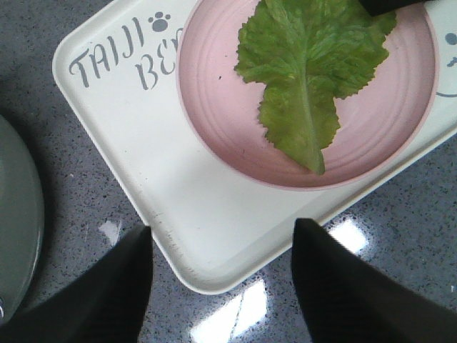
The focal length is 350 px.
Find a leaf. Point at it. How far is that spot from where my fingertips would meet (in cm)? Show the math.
Where the fingertips would meet: at (221, 244), depth ~ 12.0 cm
Leaf: at (315, 51), depth ~ 28.4 cm
Forward = object depth - fingertip depth = 28.4 - 12.0 = 16.4 cm
Right of the fingertips ~ 7.5 cm
Down from the fingertips ~ -11.4 cm
Distance = sqrt(forward**2 + right**2 + down**2) = sqrt(16.4**2 + 7.5**2 + (-11.4)**2) = 21.3 cm
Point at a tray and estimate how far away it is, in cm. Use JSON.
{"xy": [221, 224], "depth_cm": 29.3}
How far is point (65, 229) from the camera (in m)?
0.319
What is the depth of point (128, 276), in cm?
9.0
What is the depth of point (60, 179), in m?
0.327
